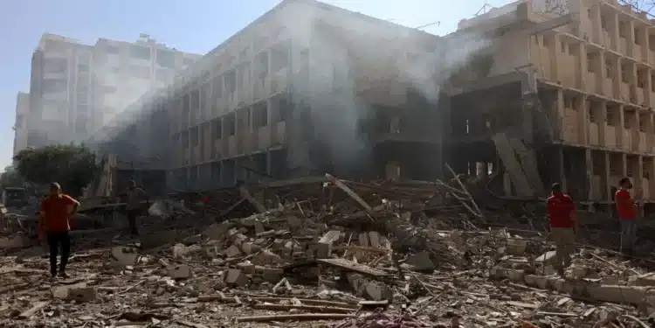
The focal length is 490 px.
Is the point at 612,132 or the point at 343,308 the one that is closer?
the point at 343,308

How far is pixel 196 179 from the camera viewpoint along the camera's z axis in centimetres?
3077

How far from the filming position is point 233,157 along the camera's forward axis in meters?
25.4

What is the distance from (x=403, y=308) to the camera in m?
5.88

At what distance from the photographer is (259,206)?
14492 millimetres

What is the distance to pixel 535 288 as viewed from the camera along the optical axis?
7441mm

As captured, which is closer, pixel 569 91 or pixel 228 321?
pixel 228 321

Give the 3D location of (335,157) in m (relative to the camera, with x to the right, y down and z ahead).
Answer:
(0.34, -0.25, 20.06)

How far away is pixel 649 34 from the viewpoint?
2759 cm

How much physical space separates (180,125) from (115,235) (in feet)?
65.0

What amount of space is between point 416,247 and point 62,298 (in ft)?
19.8

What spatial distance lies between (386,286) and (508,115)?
16.3m

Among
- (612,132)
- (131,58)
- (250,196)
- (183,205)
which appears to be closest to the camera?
(250,196)

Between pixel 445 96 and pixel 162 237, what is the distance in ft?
48.7

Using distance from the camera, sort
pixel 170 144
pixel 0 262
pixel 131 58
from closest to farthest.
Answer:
pixel 0 262 < pixel 170 144 < pixel 131 58

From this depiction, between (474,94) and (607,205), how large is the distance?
8.12 meters

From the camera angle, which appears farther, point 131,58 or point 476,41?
point 131,58

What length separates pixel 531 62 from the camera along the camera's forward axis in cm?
1947

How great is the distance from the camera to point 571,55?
72.4 ft

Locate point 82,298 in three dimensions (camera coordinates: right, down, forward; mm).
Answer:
(-3211, 1763, 6371)

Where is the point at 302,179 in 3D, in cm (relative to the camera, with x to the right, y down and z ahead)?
(-77, 48, 1495)

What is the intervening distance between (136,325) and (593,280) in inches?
244

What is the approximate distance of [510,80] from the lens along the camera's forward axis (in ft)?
63.6
